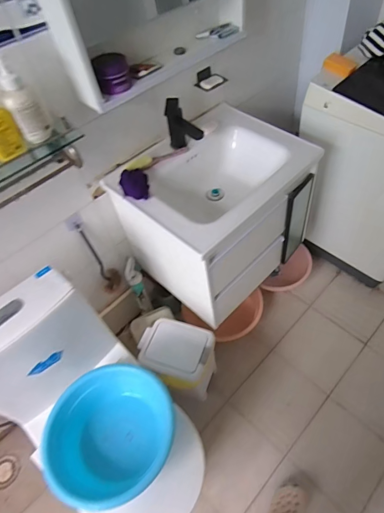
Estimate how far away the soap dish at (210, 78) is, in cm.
127.9
